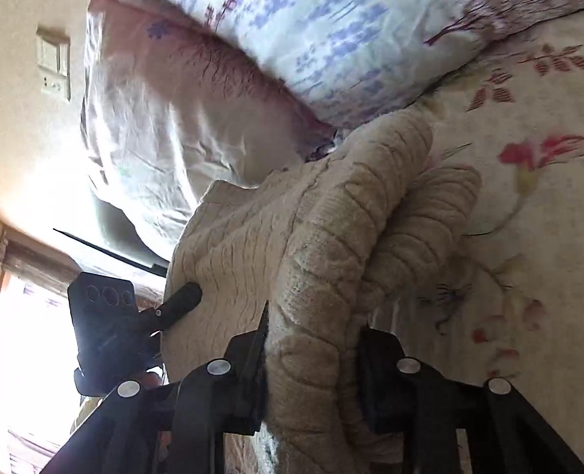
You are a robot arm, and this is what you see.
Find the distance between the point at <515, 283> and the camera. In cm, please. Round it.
11 cm or so.
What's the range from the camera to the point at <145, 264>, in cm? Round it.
104 cm, roughly.
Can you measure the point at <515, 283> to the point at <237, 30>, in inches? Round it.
Close to 10 in.
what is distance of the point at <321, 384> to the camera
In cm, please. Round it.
8 cm from the camera.
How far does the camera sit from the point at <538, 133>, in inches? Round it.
About 5 in from the camera.
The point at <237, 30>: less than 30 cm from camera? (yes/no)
Yes.
